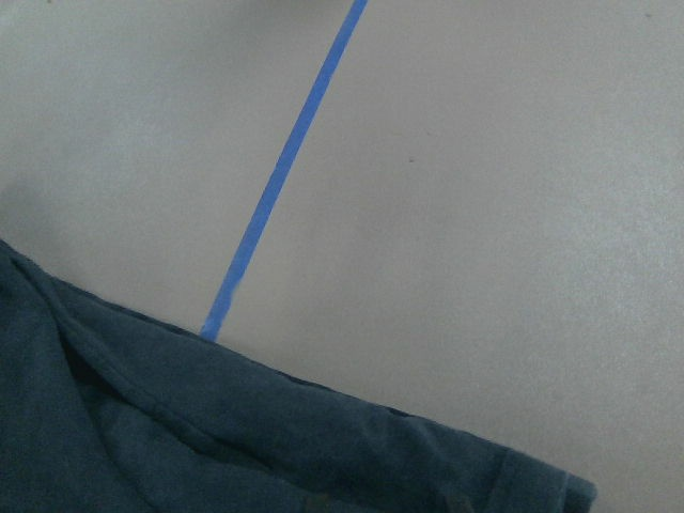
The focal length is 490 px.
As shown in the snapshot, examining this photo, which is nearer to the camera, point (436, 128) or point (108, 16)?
point (436, 128)

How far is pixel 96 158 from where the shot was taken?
1.078 ft

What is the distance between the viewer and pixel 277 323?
10.02 inches

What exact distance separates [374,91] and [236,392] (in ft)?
0.658

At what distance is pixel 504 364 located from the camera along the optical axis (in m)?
0.227

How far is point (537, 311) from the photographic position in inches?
9.25

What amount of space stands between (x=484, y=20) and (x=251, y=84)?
0.161 m

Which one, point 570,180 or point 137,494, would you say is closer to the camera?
point 137,494

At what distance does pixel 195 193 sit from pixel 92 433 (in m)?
0.142

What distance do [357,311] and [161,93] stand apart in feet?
0.715

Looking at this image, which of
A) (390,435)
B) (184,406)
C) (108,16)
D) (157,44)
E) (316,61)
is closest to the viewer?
(390,435)

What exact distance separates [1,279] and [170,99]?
0.156 metres

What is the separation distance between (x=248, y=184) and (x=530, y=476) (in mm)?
211

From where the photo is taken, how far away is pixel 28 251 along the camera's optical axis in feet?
0.996

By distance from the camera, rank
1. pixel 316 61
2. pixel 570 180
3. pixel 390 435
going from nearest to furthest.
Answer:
pixel 390 435, pixel 570 180, pixel 316 61

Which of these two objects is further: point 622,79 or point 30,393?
point 622,79

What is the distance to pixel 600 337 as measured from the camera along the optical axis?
22.5 cm

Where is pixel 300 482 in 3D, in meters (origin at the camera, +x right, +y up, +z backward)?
(-0.018, -0.097, -0.210)

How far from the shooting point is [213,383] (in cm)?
23.6

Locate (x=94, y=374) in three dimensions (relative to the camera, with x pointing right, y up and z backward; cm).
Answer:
(-12.6, -6.1, -25.0)

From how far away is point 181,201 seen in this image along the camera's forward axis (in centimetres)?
30.0

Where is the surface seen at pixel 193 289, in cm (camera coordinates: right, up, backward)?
(-8.2, -1.9, -27.2)

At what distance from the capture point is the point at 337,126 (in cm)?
30.6
